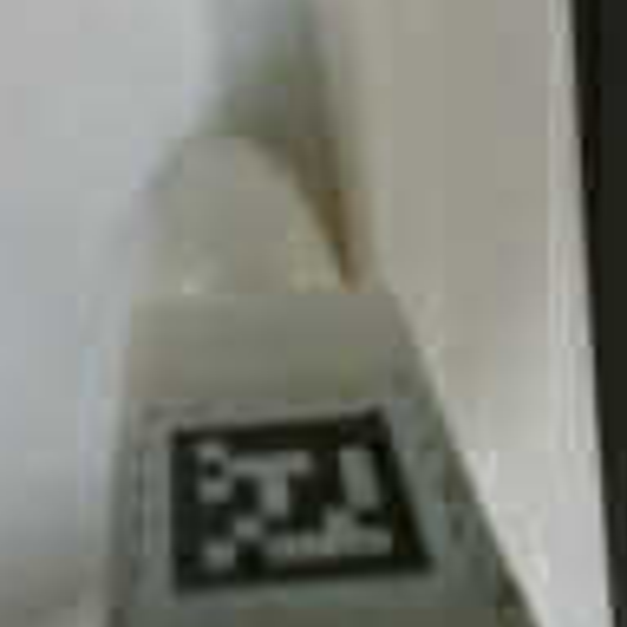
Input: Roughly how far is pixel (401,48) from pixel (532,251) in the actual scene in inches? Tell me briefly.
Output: In the real scene, pixel (401,48) and pixel (532,251) are separated by 1.0 inches, point to point.
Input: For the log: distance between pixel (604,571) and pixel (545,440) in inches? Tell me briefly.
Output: The actual distance between pixel (604,571) and pixel (545,440) is close to 0.7 inches.
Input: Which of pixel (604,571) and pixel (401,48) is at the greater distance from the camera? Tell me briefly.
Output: Between pixel (604,571) and pixel (401,48), the more distant from the lens is pixel (604,571).
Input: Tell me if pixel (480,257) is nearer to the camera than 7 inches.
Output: Yes
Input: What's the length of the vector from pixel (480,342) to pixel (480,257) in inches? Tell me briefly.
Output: The segment joining pixel (480,342) and pixel (480,257) has a length of 0.3 inches.
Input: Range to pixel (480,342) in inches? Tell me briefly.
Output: The z-distance from the camera to pixel (480,342) is 5.4 inches.
